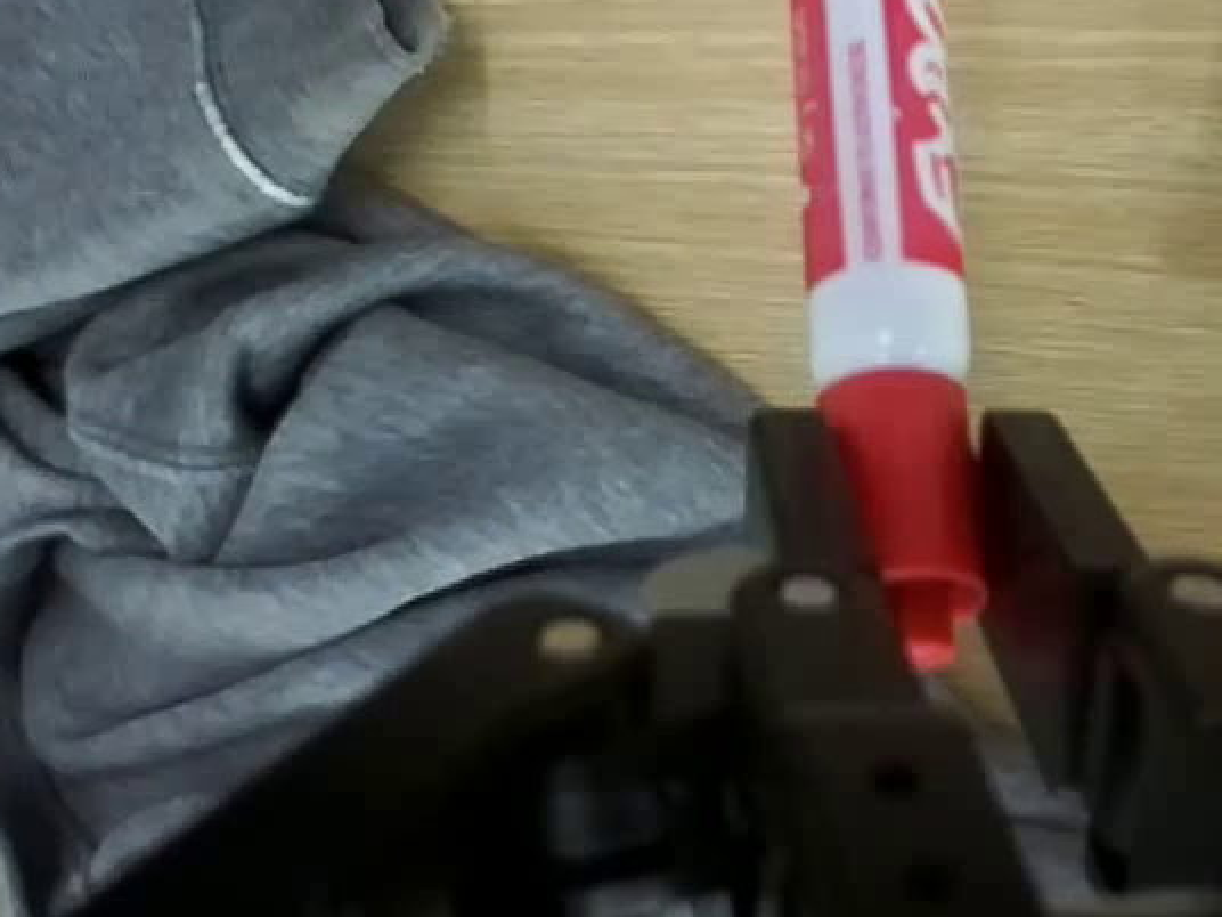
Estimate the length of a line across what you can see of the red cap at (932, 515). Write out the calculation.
Real size ≈ 2.5 cm
Endpoints: (881, 370), (967, 616)
Size in the image = sqrt((967 - 881)^2 + (616 - 370)^2) = 261 px
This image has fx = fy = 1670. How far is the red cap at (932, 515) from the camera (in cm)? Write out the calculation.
Distance = focal length * real size / size in the image = 1670 * 2.5 / 261 = 16.0 cm
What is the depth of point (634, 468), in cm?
32.3
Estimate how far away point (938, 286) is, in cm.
17.3
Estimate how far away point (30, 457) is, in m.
0.355
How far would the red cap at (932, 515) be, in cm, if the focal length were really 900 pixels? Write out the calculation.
Distance = focal length * real size / size in the image = 900 * 2.5 / 261 = 8.6 cm
